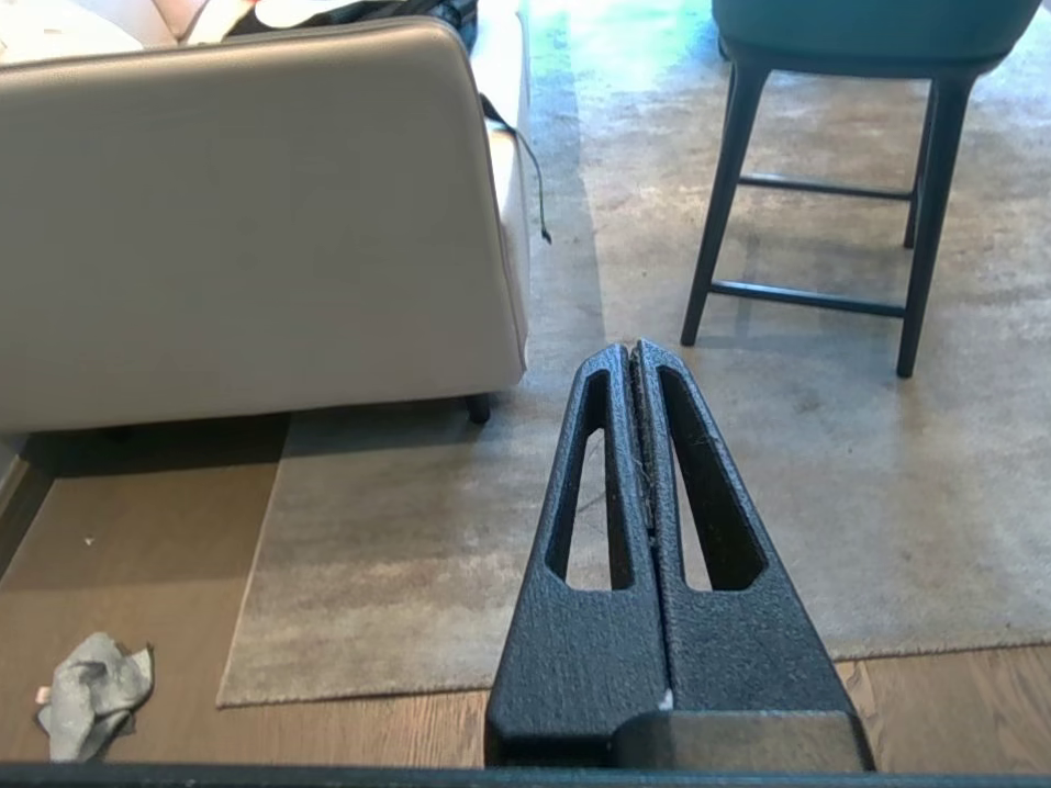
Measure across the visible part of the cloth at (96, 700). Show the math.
Actual size ≈ 11.9 cm
Edge pixels: (55, 668), (129, 725)
Size in pixels = sqrt((129 - 55)^2 + (725 - 668)^2) = 93 px
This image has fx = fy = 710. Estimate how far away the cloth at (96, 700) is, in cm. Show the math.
Distance = focal length * actual size / size in pixels = 710 * 11.9 / 93 = 90.8 cm
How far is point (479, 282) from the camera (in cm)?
90.3
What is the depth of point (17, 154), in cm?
73.8
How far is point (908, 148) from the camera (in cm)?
163.2
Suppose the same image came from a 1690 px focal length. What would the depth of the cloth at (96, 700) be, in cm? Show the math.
Distance = focal length * actual size / size in pixels = 1690 * 11.9 / 93 = 216.2 cm
